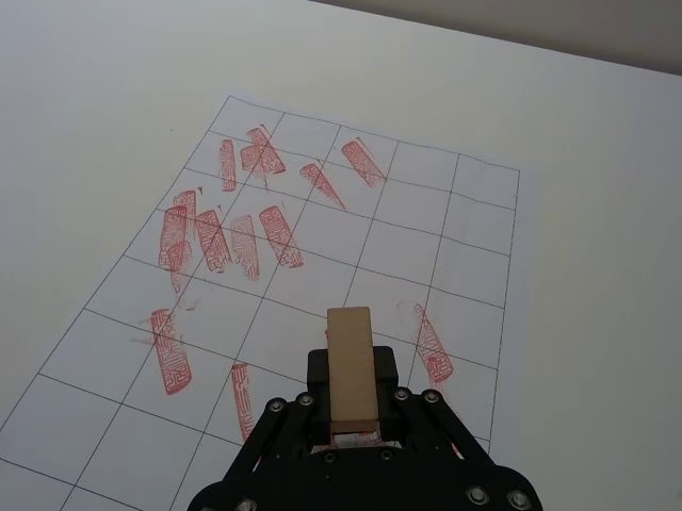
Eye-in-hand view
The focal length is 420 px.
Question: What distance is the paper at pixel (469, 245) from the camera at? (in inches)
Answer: 8.2 in.

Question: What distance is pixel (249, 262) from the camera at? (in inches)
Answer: 7.8 in.

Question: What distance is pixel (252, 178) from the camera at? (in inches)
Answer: 8.7 in.

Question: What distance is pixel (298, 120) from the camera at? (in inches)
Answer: 9.6 in.

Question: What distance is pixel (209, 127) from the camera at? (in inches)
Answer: 9.4 in.

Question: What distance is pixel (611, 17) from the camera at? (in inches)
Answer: 11.7 in.

